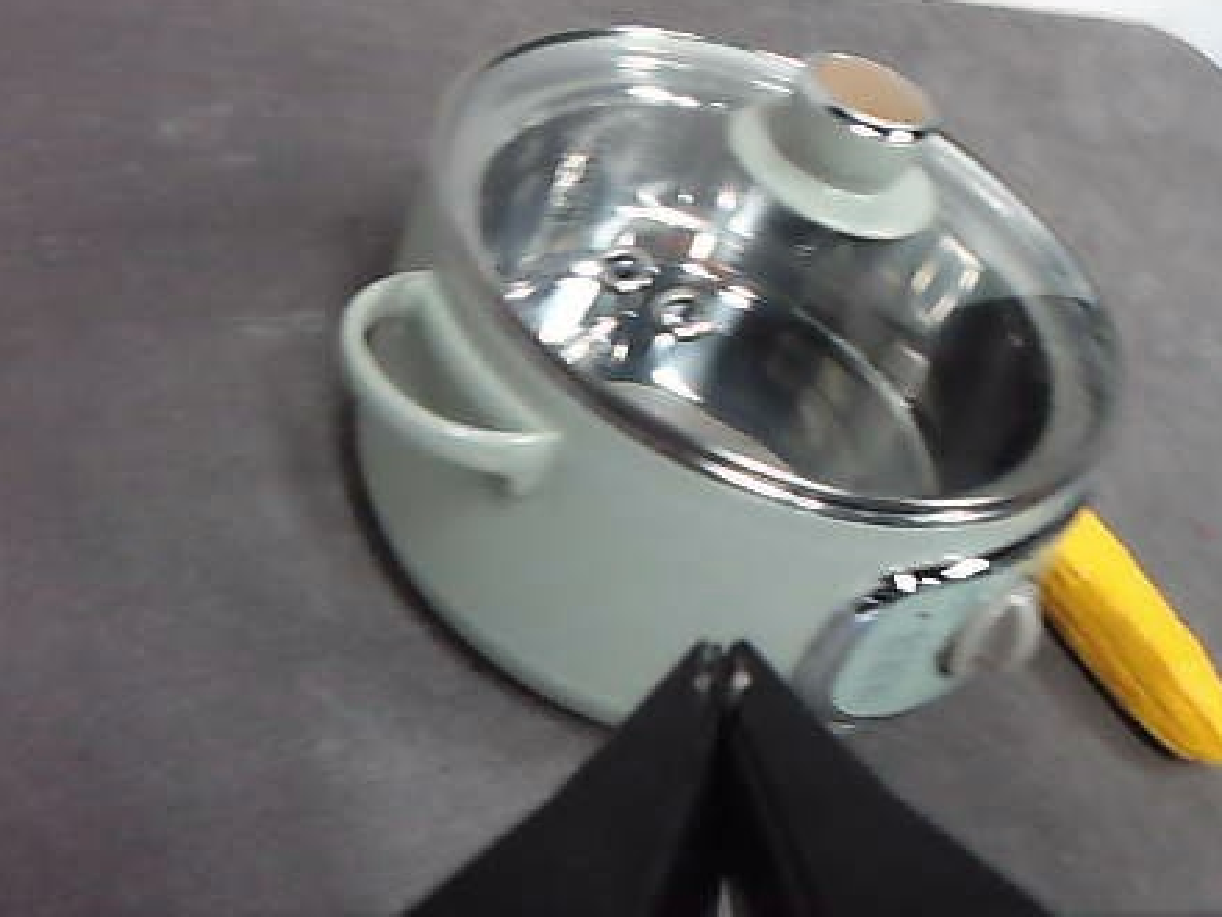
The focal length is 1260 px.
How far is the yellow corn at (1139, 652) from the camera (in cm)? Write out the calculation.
True size ≈ 3.9 cm
Opposite edges: (1103, 681), (1182, 620)
Size in pixels = √((1182 - 1103)² + (681 - 620)²) = 100 px
Distance = focal length × true size / size in pixels = 1260 × 3.9 / 100 = 49.1 cm
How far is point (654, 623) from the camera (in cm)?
35.6
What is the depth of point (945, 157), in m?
0.488
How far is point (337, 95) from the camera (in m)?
0.628
